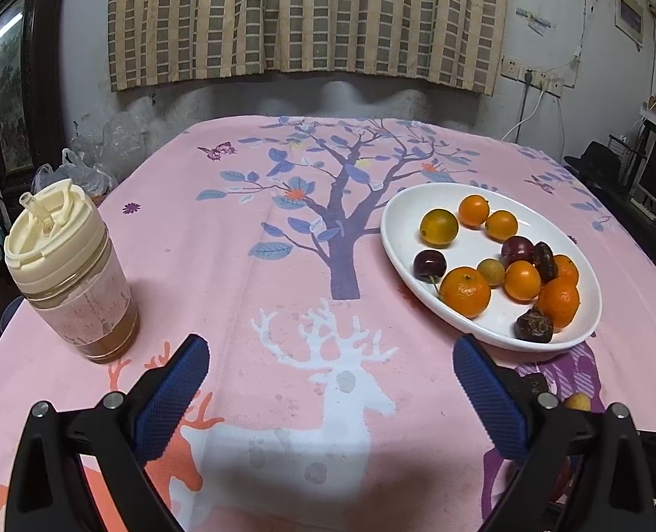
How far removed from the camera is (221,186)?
0.37 meters

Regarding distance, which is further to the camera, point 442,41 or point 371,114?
point 371,114

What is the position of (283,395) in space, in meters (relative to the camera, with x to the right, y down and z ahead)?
(-0.029, 0.085, 0.183)

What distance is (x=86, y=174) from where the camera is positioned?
816 millimetres

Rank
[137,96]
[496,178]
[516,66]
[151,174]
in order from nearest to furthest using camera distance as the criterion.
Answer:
[151,174] < [496,178] < [516,66] < [137,96]

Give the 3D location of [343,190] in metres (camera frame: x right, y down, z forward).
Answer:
(0.021, -0.098, 0.381)

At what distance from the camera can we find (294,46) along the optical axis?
70.9cm

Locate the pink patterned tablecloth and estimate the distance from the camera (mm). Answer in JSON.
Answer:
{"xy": [286, 251], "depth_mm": 289}

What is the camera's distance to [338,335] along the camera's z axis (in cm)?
22.2

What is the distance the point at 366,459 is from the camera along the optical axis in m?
0.15

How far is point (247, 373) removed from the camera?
192 millimetres

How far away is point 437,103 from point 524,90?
1.340 ft

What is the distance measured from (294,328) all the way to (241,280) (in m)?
0.07

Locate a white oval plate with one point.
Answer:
[398, 246]

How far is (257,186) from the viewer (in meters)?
0.38

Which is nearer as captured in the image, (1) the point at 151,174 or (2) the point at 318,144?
(1) the point at 151,174

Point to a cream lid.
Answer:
(63,248)

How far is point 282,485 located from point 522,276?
248mm

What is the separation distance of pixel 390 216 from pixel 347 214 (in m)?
0.06

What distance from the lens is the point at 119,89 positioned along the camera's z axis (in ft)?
2.61
